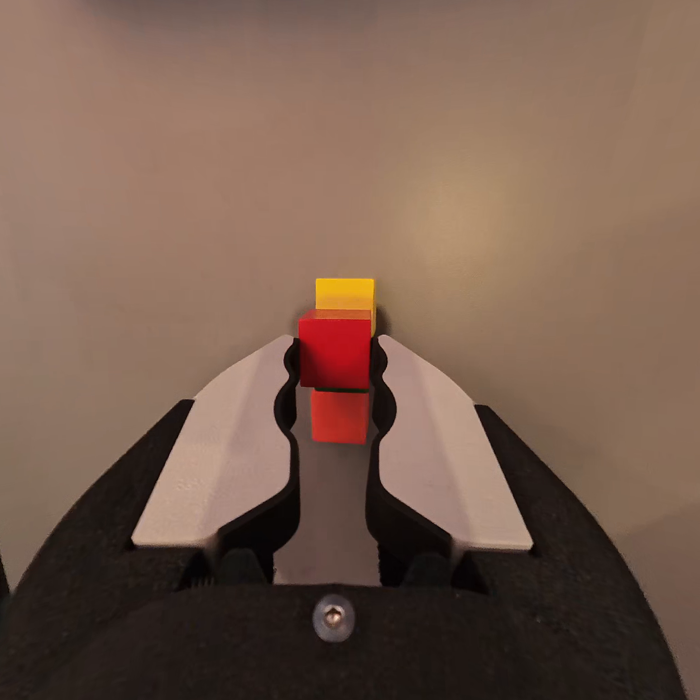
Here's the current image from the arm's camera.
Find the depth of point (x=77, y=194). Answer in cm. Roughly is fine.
roughly 19 centimeters
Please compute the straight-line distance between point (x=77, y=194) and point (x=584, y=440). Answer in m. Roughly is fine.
roughly 0.29 meters
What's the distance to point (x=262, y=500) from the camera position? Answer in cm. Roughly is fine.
roughly 7 centimeters
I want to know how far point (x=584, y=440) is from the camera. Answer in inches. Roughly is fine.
roughly 7 inches
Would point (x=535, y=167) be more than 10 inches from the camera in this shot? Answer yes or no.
no
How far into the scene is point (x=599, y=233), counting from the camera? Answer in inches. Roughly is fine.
roughly 6 inches
